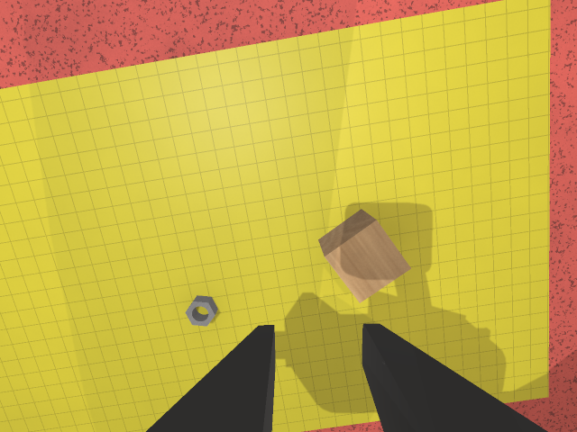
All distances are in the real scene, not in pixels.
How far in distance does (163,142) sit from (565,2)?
23.4 centimetres

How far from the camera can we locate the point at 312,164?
180mm

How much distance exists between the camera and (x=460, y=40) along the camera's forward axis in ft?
0.55

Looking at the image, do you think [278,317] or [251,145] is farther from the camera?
[278,317]

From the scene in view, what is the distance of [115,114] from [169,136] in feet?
0.10

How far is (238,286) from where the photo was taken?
19.5 cm

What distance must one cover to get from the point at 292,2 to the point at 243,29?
0.098 ft

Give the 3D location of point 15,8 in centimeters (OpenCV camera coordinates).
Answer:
(-14.7, -11.2, 16.4)

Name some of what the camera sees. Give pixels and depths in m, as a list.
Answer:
- block (362,255): 0.157 m
- nut (199,317): 0.194 m

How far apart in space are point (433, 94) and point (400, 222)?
0.248 ft

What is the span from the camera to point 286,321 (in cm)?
19.9

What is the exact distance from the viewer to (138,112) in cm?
17.4

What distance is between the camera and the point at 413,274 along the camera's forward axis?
19.3 centimetres

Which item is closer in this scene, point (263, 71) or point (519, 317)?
point (263, 71)

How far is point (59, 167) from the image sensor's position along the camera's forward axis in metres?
0.18

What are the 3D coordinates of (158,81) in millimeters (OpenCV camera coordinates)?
(-73, -75, 170)

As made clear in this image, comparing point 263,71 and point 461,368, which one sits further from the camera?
point 461,368

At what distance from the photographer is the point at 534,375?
0.682 feet
